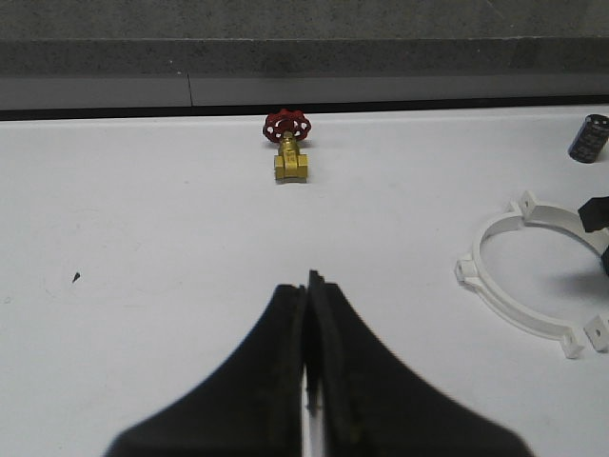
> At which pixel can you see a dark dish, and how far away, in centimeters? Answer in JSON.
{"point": null, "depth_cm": null}
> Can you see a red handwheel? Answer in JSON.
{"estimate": true}
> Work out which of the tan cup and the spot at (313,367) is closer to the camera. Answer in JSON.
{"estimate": null}
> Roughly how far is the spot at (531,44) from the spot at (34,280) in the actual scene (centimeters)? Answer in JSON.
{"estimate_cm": 55.4}
